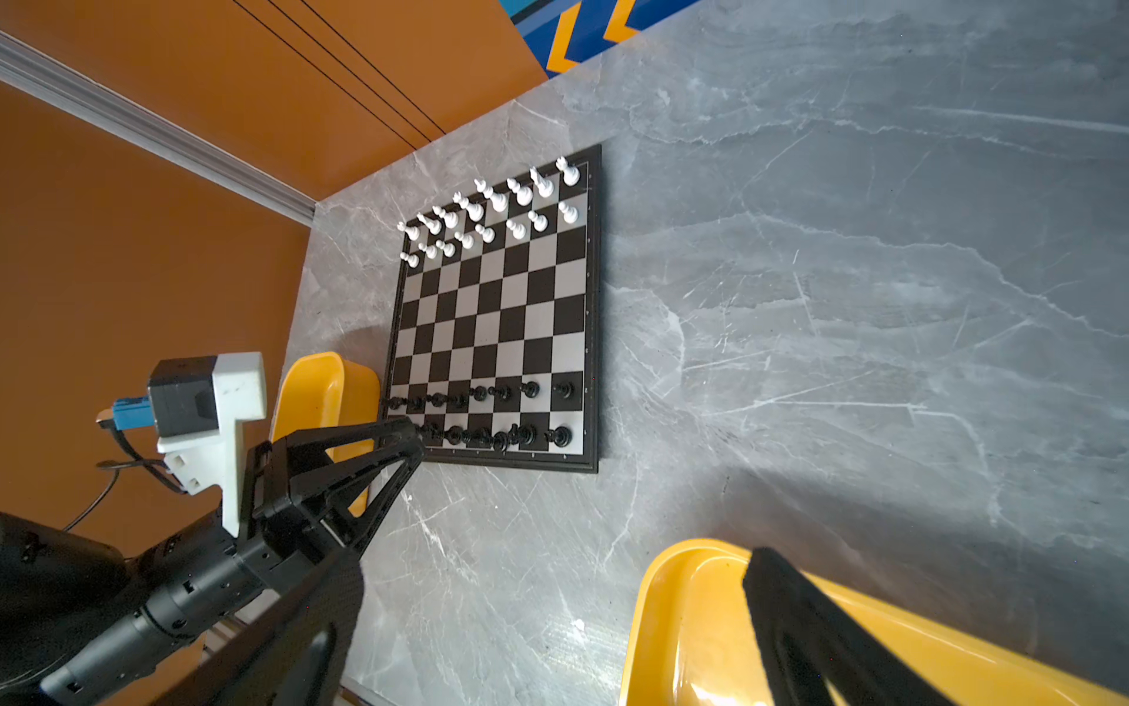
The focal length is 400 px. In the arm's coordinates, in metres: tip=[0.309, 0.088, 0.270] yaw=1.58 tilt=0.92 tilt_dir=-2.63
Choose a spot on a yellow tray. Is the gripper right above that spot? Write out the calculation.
Yellow tray: at (691, 648)
Spot straight below the gripper: (728, 504)
Offset right in the image ≈ -0.037 m
Offset up in the image ≈ -0.094 m
Image right, in the arm's axes = (cos(yaw), sin(yaw)) = (cos(1.58), sin(1.58)) = (-0.009, 1.000)
Image up, in the arm's axes = (-sin(yaw), cos(yaw)) = (-1.000, -0.009)
Move = offset right * image right + offset up * image up = -0.037 * (-0.009, 1.000) + (-0.094) * (-1.000, -0.009) = (0.094, -0.036) m
Target = tip + move = (0.309, 0.088) + (0.094, -0.036) = (0.403, 0.052) m
Length of the move = sqrt(0.094^2 + (-0.036)^2) = 0.101 m
Lined up (within 0.02 m)? 0.101 >= 0.02, so no
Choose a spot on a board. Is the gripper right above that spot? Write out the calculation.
Board: at (495, 315)
Spot straight below the gripper: (728, 504)
Offset right in the image ≈ -0.219 m
Offset up in the image ≈ 0.183 m
Image right, in the arm's axes = (cos(yaw), sin(yaw)) = (cos(1.58), sin(1.58)) = (-0.009, 1.000)
Image up, in the arm's axes = (-sin(yaw), cos(yaw)) = (-1.000, -0.009)
Move = offset right * image right + offset up * image up = -0.219 * (-0.009, 1.000) + 0.183 * (-1.000, -0.009) = (-0.181, -0.221) m
Target = tip + move = (0.309, 0.088) + (-0.181, -0.221) = (0.128, -0.133) m
Length of the move = sqrt((-0.181)^2 + (-0.221)^2) = 0.286 m
Lined up (within 0.02 m)? 0.286 >= 0.02, so no
